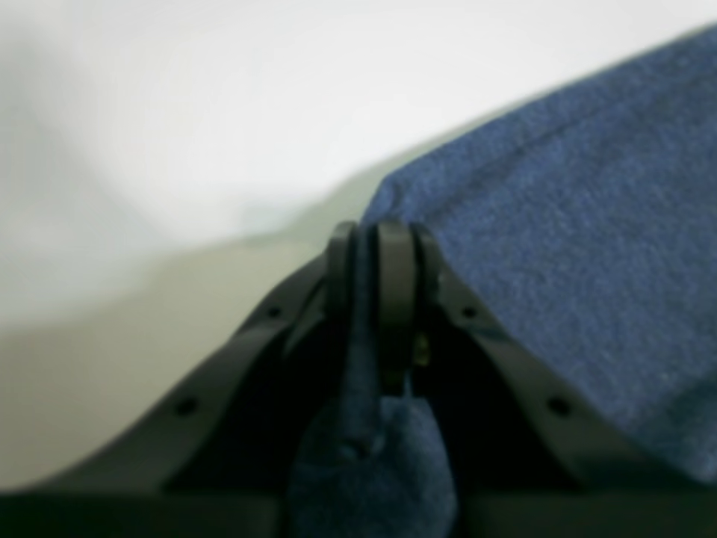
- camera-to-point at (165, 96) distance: 12.0 cm.
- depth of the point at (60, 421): 11.4 cm.
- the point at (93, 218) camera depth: 11.7 cm.
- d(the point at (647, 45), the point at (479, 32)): 5.9 cm.
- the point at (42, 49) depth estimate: 12.0 cm.
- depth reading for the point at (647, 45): 13.3 cm.
